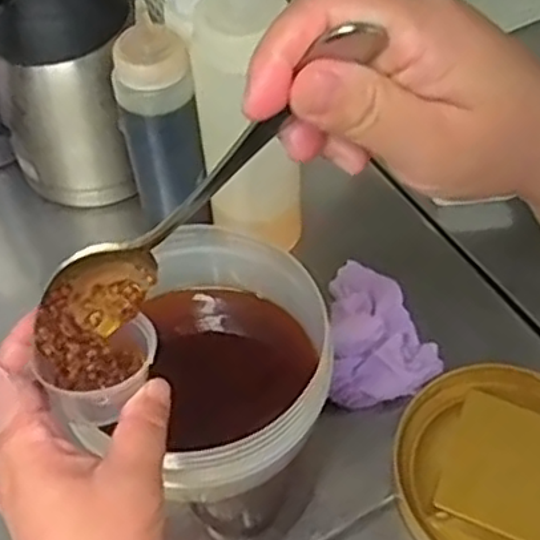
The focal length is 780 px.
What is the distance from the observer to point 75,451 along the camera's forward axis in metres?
0.30

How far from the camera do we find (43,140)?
62.1 centimetres

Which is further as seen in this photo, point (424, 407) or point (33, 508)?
point (424, 407)

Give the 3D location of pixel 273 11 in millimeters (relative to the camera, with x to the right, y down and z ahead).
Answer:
(2, -160, 472)

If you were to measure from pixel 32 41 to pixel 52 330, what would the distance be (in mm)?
324

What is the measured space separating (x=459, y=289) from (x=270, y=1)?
10.23 inches

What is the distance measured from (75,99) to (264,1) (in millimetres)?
203

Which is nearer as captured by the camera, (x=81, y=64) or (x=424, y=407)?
(x=424, y=407)

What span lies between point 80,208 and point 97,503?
411 mm

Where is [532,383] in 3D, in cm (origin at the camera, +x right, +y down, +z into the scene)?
(17.8, 7.6, 53.3)

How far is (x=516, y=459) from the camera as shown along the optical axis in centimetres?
49.2

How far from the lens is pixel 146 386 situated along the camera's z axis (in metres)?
0.33

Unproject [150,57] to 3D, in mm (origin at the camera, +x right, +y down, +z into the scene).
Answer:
(-79, -141, 508)

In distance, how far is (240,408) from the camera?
19.37 inches

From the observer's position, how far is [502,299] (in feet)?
1.96

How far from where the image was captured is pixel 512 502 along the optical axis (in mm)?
477

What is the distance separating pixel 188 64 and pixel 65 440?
28.2 centimetres

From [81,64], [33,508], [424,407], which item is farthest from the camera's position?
[81,64]

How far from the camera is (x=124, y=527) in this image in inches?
11.37

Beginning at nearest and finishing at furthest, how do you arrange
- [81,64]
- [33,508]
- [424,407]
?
[33,508], [424,407], [81,64]

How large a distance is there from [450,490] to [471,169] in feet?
1.00

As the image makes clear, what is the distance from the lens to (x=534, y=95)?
0.23m
